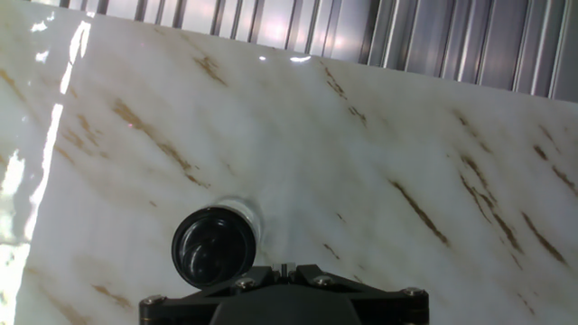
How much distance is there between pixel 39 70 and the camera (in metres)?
0.415

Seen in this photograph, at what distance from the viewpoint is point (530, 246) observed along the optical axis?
42.2 centimetres

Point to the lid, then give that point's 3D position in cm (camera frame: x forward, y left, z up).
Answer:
(214,246), at (30.0, 5.7, -6.4)

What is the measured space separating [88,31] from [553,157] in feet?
1.620

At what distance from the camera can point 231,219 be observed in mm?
310

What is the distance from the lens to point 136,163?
1.362 feet

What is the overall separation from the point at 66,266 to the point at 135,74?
0.674 feet

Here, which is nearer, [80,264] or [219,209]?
[219,209]

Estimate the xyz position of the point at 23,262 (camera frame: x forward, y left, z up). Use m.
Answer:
(0.410, 0.269, -0.104)

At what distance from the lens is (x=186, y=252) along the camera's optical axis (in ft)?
0.983

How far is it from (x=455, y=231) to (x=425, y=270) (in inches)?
1.98

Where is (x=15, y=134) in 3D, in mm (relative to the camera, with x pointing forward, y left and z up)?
(413, 278, 25)

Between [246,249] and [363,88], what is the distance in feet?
0.694

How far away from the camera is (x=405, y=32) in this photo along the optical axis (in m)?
0.426

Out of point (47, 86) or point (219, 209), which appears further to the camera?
point (47, 86)

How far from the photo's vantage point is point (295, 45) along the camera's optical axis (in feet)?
1.389

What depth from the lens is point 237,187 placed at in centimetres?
41.7
